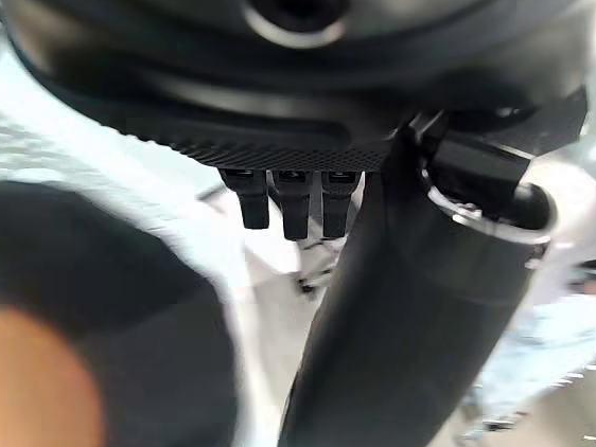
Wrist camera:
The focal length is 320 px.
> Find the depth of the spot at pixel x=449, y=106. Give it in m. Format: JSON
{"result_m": 0.055}
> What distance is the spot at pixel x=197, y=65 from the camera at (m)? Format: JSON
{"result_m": 0.054}
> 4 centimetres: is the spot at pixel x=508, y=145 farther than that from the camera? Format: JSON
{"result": true}
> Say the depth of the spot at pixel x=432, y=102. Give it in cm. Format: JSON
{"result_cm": 5.5}
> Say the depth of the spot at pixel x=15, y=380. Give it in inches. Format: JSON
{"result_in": 4.8}
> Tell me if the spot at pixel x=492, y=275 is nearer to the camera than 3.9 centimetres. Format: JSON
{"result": false}
